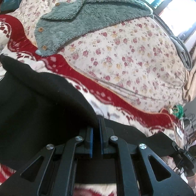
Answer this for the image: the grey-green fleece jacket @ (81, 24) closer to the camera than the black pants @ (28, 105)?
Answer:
no
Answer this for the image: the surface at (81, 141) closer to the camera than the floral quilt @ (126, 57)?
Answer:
yes
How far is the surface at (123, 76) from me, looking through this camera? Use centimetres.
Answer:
45.1 centimetres
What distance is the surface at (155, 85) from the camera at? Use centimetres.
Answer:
51.9 centimetres
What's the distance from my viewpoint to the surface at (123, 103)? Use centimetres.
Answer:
46.2 centimetres
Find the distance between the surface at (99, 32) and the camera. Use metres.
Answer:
0.382 metres
